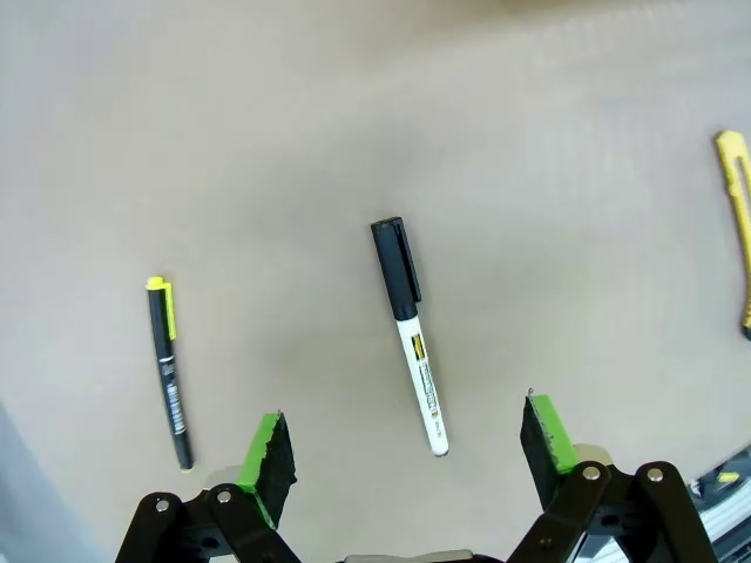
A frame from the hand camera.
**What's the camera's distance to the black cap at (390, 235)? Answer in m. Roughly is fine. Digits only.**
0.20

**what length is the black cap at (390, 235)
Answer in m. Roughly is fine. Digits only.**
0.05

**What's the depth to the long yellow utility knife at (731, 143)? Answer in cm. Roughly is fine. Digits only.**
18

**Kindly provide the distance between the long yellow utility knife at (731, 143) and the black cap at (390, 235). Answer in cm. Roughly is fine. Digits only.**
22

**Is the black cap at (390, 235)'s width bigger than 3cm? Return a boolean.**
False

